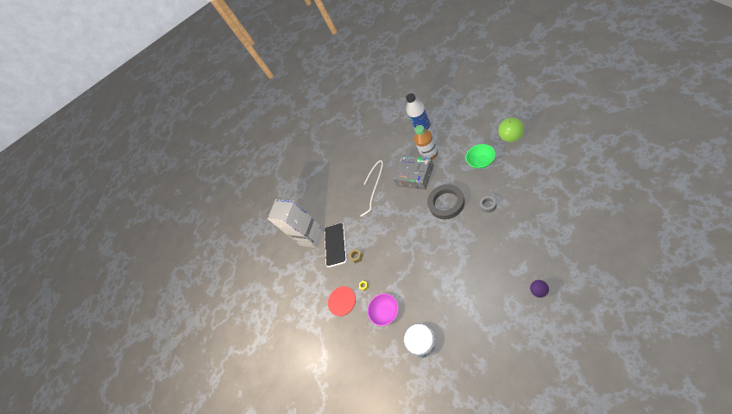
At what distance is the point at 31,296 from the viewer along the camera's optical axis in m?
1.87

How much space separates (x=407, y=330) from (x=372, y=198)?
1.575 feet

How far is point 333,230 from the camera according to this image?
138.4cm

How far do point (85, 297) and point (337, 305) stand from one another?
1.21 meters

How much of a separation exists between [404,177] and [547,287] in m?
0.55

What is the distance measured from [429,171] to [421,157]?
0.05m

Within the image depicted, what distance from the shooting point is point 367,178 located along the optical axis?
144.4 centimetres

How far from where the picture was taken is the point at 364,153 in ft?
4.98

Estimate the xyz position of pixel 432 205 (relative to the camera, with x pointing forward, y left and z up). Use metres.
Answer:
(1.265, -0.209, 0.004)

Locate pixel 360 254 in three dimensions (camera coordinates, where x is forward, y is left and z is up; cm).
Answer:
(128.3, 1.8, -14.9)

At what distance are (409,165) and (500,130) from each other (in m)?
0.30

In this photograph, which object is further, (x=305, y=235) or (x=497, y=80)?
(x=497, y=80)

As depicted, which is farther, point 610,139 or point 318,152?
point 318,152

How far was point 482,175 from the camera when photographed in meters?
1.28

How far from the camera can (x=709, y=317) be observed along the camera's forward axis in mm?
888

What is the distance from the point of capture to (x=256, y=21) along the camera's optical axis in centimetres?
234.4

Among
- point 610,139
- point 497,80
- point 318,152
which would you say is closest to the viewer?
point 610,139

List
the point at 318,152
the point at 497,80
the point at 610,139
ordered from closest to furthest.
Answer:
the point at 610,139 → the point at 497,80 → the point at 318,152

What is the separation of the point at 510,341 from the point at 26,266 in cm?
227.4

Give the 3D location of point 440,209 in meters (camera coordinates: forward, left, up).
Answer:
(1.276, -0.235, -0.007)

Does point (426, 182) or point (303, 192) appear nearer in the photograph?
point (426, 182)

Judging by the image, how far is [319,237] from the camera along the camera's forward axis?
139.0 cm

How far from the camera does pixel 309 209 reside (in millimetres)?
1484
